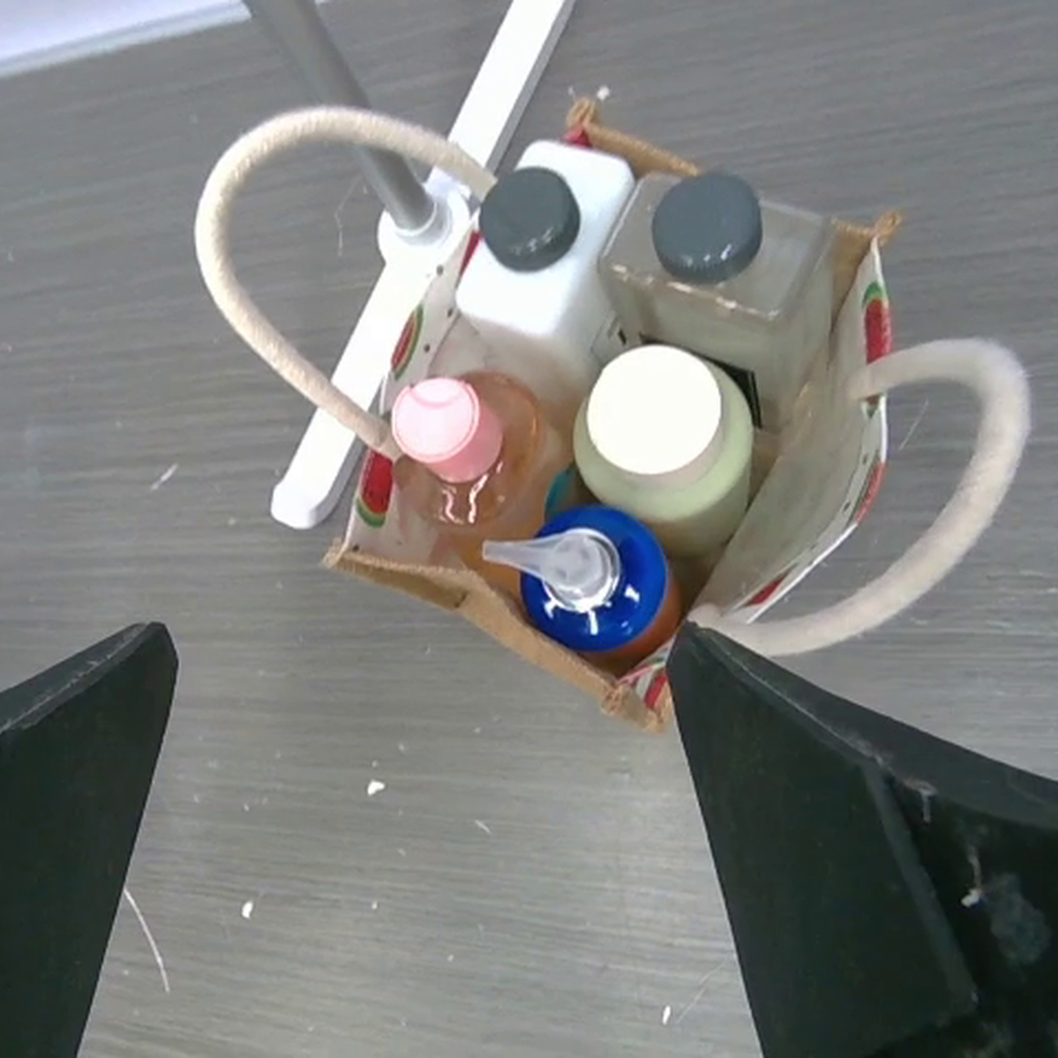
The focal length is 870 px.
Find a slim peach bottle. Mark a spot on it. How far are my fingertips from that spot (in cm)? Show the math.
Where the fingertips would meet: pixel (418, 642), depth ≈ 14.9 cm
Slim peach bottle: pixel (479, 463), depth ≈ 30.0 cm
Ahead = object depth - fingertip depth = 30.0 - 14.9 = 15.1 cm
Right of the fingertips ≈ 1.9 cm
Down from the fingertips ≈ -4.4 cm
Total distance = sqrt(ahead^2 + right^2 + down^2) = sqrt(15.1^2 + 1.9^2 + (-4.4)^2) = 15.8 cm
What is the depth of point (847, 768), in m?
0.085
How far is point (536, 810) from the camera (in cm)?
45.3
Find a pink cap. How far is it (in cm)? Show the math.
Pixel: (446, 428)
Edges: (405, 387), (486, 468)
Size in the image = sqrt((486 - 405)^2 + (468 - 387)^2) = 115 px
Physical size ≈ 3.9 cm
Distance = focal length * physical size / size in the image = 870 * 3.9 / 115 = 29.5 cm
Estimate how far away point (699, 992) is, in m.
0.414
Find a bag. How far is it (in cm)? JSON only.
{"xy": [818, 474], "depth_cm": 35.0}
